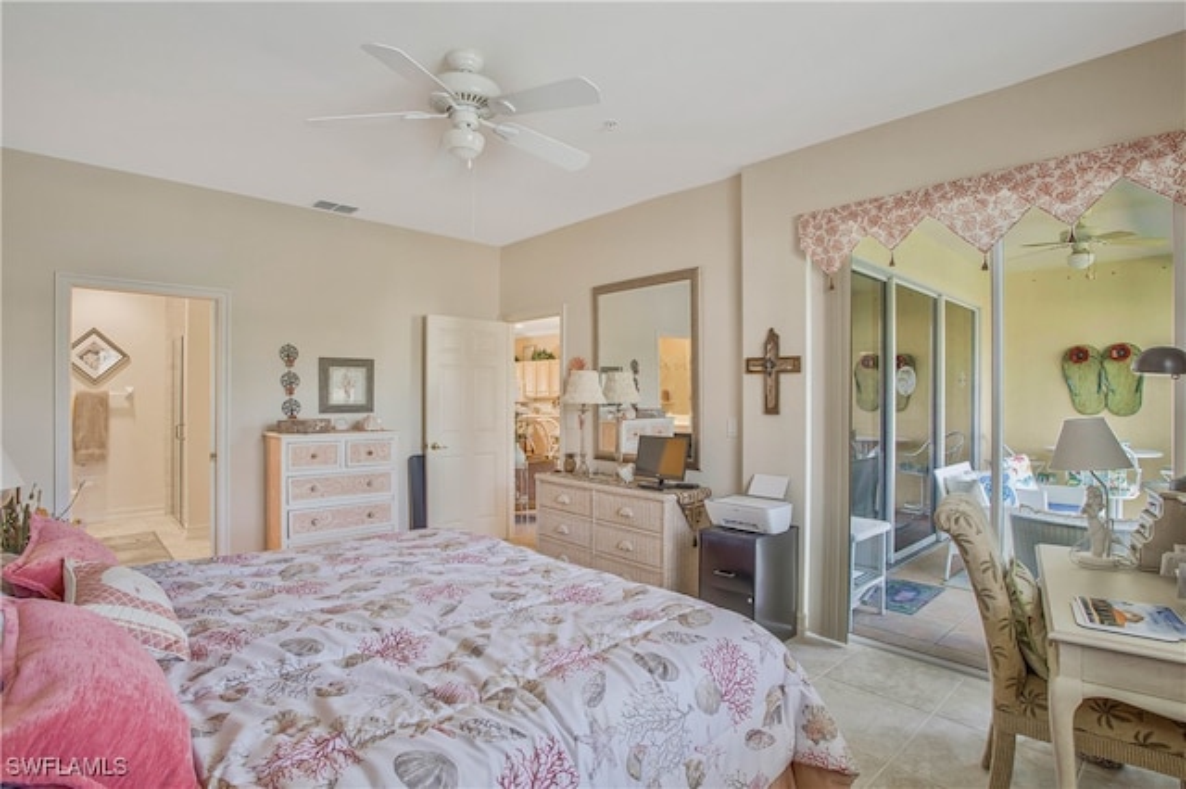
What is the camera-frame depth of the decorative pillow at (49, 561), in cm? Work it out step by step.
Edge pixels: (32, 517), (116, 563)
Actual span parallel to the image plane ≈ 27.5 cm
Span in pixels = √((116 − 32)² + (563 − 517)²) = 96 px
Focal length ≈ 610 px
Distance = focal length × actual span / span in pixels = 610 × 27.5 / 96 = 174.7 cm
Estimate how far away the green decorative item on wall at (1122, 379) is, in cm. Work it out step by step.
Edge pixels: (1118, 342), (1124, 417)
Actual span parallel to the image plane ≈ 32.8 cm
Span in pixels = √((1124 − 1118)² + (417 − 342)²) = 75 px
Distance = focal length × actual span / span in pixels = 610 × 32.8 / 75 = 266.8 cm
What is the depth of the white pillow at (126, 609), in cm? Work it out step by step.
Edge pixels: (63, 563), (188, 639)
Actual span parallel to the image plane ≈ 36.7 cm
Span in pixels = √((188 − 63)² + (639 − 563)²) = 146 px
Distance = focal length × actual span / span in pixels = 610 × 36.7 / 146 = 153.3 cm
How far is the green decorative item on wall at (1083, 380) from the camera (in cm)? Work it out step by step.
Edge pixels: (1079, 344), (1086, 415)
Actual span parallel to the image plane ≈ 32.6 cm
Span in pixels = √((1086 − 1079)² + (415 − 344)²) = 71 px
Distance = focal length × actual span / span in pixels = 610 × 32.6 / 71 = 280.1 cm
